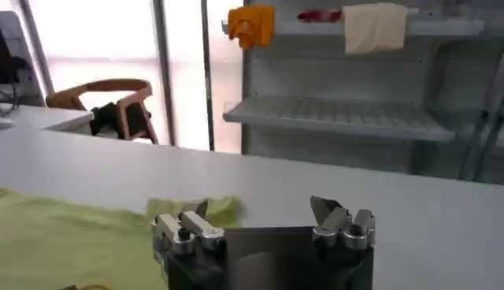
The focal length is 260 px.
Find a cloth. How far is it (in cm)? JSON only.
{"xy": [375, 21], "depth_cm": 88.0}
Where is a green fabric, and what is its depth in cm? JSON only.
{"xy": [71, 243], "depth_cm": 34.2}
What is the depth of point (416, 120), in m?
1.066
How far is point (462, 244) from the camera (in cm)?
34.3
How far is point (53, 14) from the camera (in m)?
1.972
